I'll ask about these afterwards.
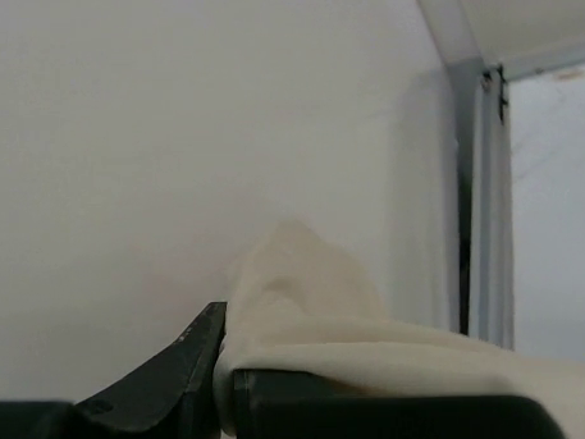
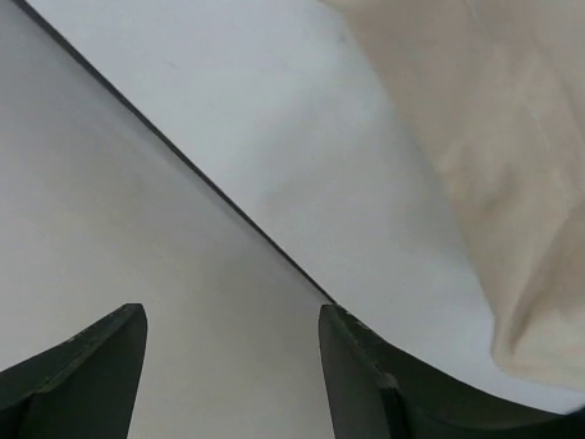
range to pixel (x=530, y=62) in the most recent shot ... 16 centimetres.
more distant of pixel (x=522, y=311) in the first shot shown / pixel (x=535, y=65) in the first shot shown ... Pixel (x=535, y=65) in the first shot shown.
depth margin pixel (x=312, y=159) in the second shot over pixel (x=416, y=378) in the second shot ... 13 centimetres.
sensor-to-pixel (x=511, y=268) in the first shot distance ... 52 centimetres.
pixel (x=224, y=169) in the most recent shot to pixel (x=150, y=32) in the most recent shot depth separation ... 3 centimetres.
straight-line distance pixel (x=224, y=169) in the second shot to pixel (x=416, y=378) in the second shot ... 18 centimetres.
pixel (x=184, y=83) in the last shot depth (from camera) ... 22 centimetres.
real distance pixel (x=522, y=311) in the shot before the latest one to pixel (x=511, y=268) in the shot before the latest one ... 5 centimetres.
